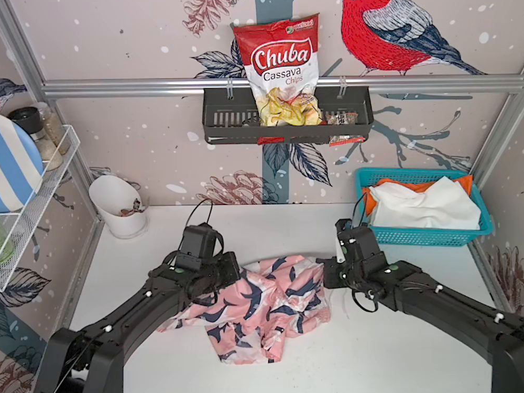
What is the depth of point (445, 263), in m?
1.106
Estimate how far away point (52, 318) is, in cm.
100.8
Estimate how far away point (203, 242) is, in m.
0.713
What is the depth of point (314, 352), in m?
0.945
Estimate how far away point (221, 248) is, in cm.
75.9
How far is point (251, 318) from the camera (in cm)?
94.1
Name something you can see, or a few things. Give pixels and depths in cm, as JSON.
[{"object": "white ceramic cup", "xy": [119, 202], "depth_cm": 109.8}]
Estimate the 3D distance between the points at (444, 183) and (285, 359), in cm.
70.1
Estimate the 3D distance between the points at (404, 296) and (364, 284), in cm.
8.3
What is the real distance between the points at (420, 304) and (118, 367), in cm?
44.0
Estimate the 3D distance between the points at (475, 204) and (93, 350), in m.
1.044
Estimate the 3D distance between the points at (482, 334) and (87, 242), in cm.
111.6
